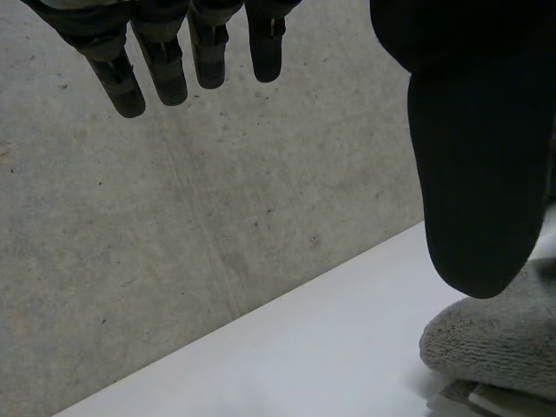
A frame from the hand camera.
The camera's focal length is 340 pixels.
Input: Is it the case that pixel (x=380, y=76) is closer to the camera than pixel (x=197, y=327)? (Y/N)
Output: N.
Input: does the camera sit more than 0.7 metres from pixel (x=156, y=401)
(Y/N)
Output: N.
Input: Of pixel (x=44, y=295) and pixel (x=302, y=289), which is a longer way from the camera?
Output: pixel (x=302, y=289)
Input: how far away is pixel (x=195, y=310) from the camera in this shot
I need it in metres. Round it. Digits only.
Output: 0.62
